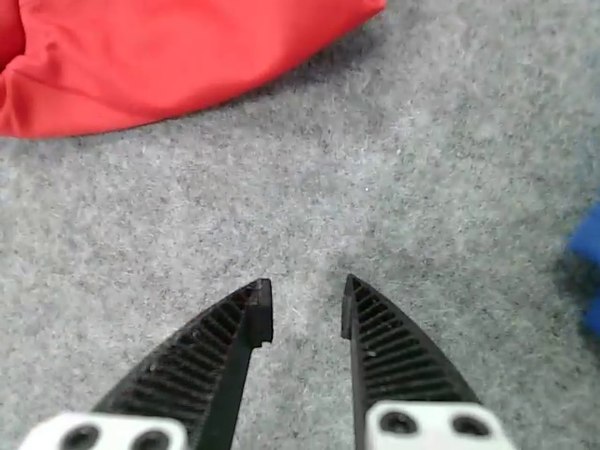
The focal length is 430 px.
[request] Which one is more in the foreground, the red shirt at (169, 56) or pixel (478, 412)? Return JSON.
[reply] {"result": "pixel (478, 412)"}
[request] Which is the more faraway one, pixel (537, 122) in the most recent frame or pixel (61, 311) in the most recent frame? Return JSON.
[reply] {"result": "pixel (61, 311) in the most recent frame"}
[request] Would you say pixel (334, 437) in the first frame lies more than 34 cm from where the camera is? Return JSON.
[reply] {"result": false}
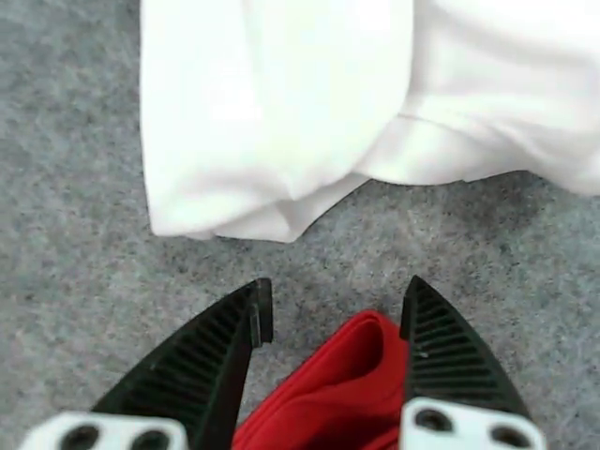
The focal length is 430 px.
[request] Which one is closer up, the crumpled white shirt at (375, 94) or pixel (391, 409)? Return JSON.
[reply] {"result": "crumpled white shirt at (375, 94)"}
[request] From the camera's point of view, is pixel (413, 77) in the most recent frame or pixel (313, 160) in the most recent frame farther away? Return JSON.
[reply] {"result": "pixel (413, 77) in the most recent frame"}
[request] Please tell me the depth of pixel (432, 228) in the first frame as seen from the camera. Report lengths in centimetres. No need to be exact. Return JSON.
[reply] {"result_cm": 15}
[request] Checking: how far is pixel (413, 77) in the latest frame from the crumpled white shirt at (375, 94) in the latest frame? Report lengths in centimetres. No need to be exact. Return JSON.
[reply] {"result_cm": 3}
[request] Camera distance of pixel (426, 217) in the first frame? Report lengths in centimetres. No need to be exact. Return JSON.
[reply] {"result_cm": 15}
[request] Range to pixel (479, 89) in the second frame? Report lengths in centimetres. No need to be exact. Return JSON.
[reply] {"result_cm": 11}
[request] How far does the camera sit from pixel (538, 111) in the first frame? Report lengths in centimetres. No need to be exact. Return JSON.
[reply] {"result_cm": 14}
